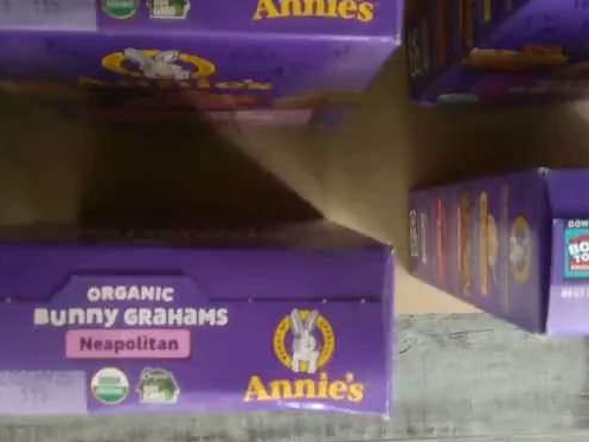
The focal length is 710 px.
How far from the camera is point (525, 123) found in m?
0.389

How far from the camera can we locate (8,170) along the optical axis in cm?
38.0

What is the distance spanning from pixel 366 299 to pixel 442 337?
0.948 feet

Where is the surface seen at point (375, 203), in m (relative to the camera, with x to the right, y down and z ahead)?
(0.044, -0.010, 0.388)

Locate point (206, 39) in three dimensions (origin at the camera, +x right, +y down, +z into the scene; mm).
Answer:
(-23, -48, 189)

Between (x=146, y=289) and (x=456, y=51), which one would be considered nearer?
(x=146, y=289)

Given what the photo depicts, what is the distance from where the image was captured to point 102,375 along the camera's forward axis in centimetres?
18.5

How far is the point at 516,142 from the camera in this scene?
0.388 meters

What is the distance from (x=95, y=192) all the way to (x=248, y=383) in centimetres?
22.7

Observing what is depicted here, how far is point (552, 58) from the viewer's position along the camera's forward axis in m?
0.275

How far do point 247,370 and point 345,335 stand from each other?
2.7 cm

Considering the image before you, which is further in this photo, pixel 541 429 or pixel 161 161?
pixel 541 429

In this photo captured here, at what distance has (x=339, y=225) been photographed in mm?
329

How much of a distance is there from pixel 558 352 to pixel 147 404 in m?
0.345

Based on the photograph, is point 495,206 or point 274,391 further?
point 495,206

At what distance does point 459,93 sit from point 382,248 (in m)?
0.180

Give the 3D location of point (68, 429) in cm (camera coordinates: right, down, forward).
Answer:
(-14.5, 13.3, 45.8)

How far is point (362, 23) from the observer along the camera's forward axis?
0.187 metres

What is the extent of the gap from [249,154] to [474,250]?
16.3cm

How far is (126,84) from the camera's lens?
245 millimetres

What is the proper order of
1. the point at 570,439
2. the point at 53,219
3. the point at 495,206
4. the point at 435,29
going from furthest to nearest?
the point at 570,439, the point at 53,219, the point at 435,29, the point at 495,206

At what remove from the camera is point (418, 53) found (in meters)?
0.357

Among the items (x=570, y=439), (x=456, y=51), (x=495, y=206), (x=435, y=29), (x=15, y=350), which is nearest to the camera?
(x=15, y=350)
